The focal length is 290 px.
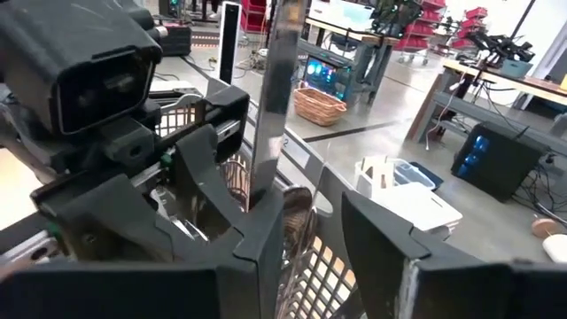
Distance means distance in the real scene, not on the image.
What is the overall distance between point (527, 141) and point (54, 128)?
2.804 metres

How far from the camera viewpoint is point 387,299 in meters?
0.068

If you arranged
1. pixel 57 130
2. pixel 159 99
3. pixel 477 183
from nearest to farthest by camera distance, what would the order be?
pixel 57 130 → pixel 159 99 → pixel 477 183

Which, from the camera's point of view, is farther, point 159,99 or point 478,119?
point 478,119

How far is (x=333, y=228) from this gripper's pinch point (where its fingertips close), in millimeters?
97

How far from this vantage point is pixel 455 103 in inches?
101.14

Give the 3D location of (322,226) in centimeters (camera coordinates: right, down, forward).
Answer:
(2.8, 4.9, 20.3)

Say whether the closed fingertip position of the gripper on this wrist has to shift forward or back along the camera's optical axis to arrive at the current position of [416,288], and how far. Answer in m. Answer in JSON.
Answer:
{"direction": "back", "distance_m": 0.054}

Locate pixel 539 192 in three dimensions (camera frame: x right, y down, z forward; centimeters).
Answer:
(212.7, 29.2, 235.3)

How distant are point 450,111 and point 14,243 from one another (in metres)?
3.254

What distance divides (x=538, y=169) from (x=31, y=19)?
3.087 metres

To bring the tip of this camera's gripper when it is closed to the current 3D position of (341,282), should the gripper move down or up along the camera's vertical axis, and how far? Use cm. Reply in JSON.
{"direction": "down", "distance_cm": 6.8}

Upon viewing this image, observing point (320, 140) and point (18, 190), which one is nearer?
point (18, 190)

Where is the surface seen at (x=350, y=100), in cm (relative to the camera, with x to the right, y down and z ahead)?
(78.5, -66.3, 334.3)

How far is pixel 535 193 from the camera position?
234.2 centimetres

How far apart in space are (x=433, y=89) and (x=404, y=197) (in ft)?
5.194

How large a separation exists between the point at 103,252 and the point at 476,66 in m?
2.948

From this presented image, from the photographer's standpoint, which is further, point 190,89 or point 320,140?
point 320,140

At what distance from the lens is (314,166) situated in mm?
206

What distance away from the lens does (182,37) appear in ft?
12.069

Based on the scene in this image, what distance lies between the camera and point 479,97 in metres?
2.778

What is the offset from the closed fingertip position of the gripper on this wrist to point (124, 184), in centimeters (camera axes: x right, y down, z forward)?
(-8.1, -0.6, 1.9)

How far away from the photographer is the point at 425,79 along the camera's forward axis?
4831 mm

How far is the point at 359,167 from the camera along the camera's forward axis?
1.819 m

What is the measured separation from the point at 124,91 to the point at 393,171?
1.944 meters

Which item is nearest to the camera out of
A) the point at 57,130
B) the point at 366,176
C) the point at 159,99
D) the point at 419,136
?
the point at 57,130

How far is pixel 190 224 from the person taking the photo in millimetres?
176
